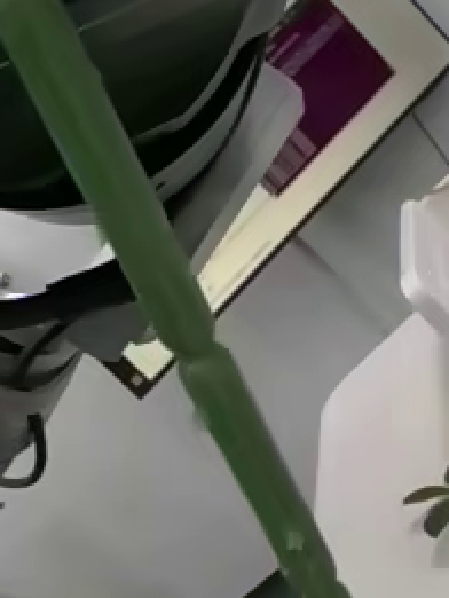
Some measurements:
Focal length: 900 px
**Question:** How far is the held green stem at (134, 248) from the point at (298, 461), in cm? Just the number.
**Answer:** 260.1

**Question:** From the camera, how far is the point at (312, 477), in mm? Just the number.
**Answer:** 2629

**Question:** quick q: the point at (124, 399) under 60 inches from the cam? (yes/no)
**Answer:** No.

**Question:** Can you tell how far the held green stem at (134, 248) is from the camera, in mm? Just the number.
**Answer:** 74

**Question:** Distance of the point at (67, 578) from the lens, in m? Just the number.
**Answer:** 2.904

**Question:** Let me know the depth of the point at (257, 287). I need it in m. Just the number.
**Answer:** 2.433

